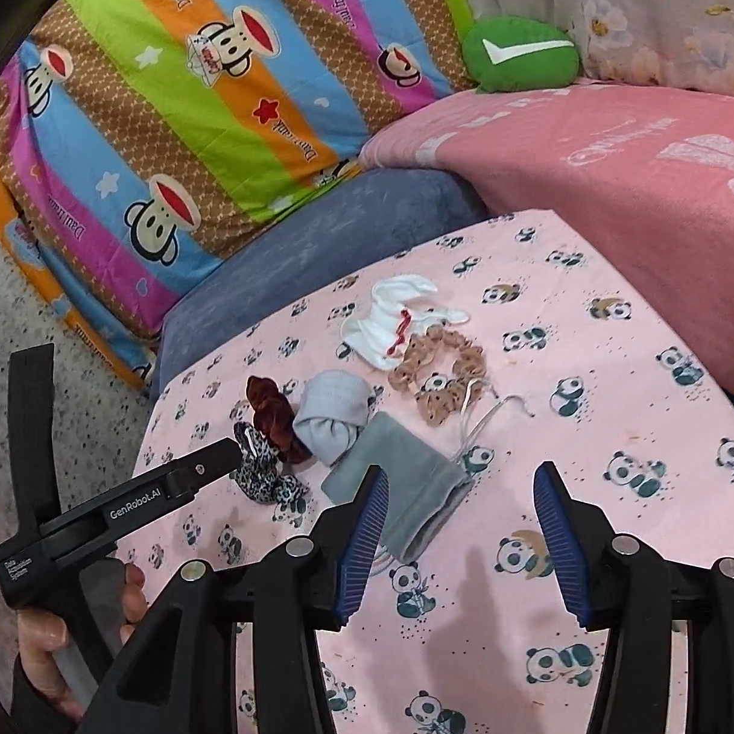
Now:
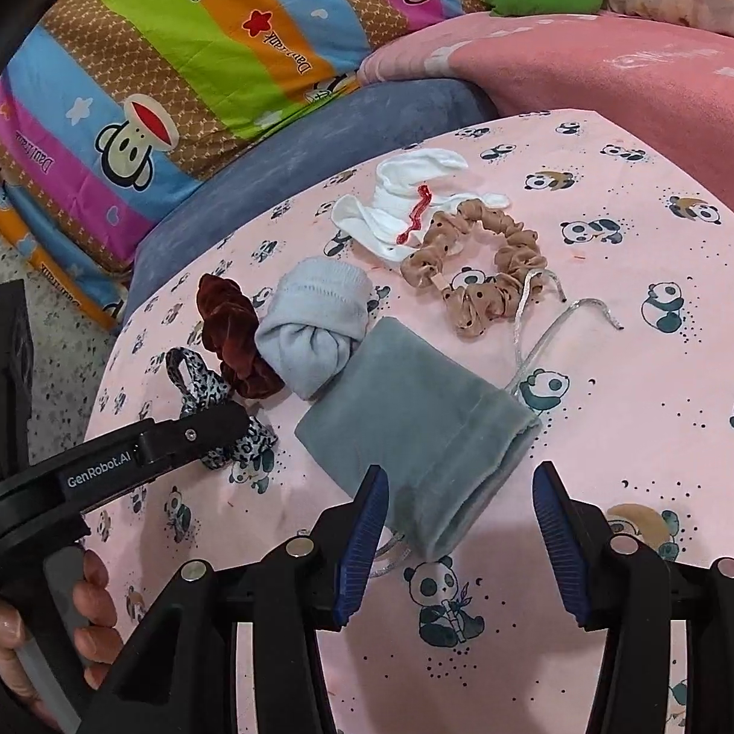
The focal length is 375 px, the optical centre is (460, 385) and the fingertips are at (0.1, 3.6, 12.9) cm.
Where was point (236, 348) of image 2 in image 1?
[279, 431]
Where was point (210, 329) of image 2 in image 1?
[260, 417]
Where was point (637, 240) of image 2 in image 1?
[557, 344]
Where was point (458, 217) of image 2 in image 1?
[427, 338]
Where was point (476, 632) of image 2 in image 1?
[430, 607]
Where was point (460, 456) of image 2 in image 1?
[422, 501]
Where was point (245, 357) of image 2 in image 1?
[286, 437]
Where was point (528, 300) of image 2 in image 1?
[470, 400]
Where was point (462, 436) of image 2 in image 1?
[424, 488]
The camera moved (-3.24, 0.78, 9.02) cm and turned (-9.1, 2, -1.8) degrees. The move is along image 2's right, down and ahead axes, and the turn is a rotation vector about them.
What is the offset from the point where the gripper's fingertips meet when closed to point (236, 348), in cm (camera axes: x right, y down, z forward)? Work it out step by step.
In image 1: (279, 431)
Lens distortion: too large to triangulate
Estimated depth: about 15.8 cm
Right of the camera: about -10.9 cm
Down from the camera: about -1.8 cm
Offset = (right, down, depth) - fingertips = (-10.9, -1.8, 15.8) - (0.1, 3.6, 12.9) = (-11.0, -5.4, 2.9) cm
Between the fingers? no
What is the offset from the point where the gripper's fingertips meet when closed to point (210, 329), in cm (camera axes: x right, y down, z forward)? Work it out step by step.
In image 1: (260, 417)
Lens distortion: too large to triangulate
Estimated depth: about 16.0 cm
Right of the camera: about -12.9 cm
Down from the camera: about -2.9 cm
Offset = (right, down, depth) - fingertips = (-12.9, -2.9, 16.0) - (0.1, 3.6, 12.9) = (-13.0, -6.5, 3.1) cm
Between the fingers? no
